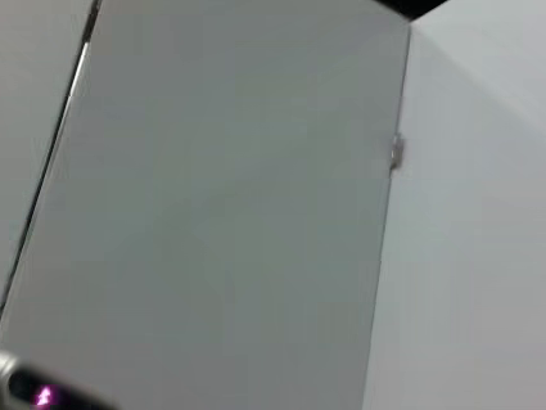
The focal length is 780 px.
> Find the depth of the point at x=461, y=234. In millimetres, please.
843
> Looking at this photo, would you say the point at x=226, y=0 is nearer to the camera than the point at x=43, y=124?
nope
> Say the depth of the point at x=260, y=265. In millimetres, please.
849
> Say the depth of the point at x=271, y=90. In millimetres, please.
908
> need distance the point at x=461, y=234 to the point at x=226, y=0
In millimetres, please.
373
